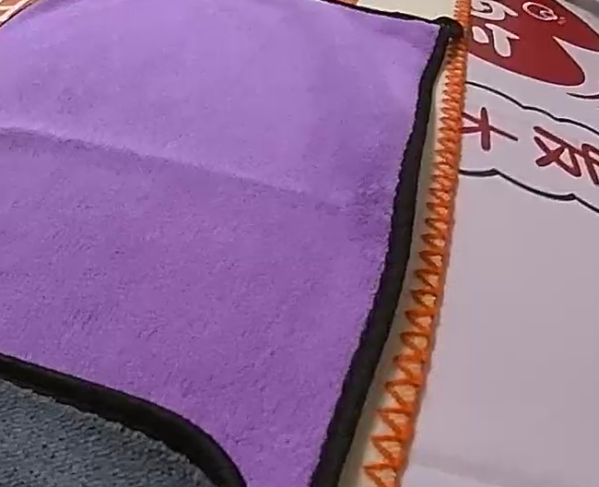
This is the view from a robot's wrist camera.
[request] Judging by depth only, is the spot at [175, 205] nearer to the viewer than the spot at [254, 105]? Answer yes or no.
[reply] Yes
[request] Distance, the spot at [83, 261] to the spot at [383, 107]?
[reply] 6.2 inches
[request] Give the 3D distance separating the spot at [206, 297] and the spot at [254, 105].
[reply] 4.5 inches
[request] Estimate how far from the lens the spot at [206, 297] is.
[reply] 7.5 inches
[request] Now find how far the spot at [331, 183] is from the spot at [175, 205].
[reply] 2.5 inches
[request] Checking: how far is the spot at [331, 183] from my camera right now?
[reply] 9.1 inches
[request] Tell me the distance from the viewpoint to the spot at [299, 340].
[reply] 7.1 inches
